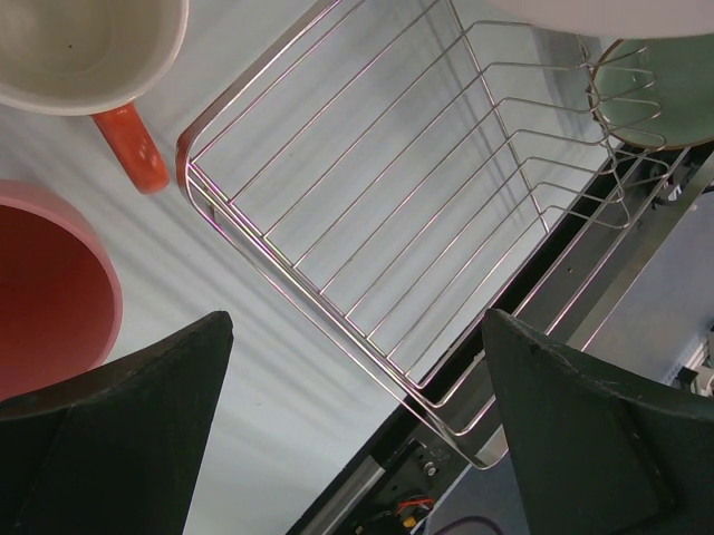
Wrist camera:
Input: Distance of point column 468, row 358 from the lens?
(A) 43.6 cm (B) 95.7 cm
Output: (A) 43.6 cm
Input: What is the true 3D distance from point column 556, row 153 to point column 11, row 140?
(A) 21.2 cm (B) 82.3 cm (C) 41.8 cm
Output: (C) 41.8 cm
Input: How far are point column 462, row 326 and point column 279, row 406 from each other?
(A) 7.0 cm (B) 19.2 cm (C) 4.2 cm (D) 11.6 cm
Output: (B) 19.2 cm
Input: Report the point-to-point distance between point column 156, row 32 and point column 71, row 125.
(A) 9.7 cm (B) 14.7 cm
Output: (A) 9.7 cm
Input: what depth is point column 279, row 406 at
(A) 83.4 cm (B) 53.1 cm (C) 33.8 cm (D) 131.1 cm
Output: (C) 33.8 cm
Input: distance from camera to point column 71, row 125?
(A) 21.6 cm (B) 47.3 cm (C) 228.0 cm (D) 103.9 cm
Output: (A) 21.6 cm
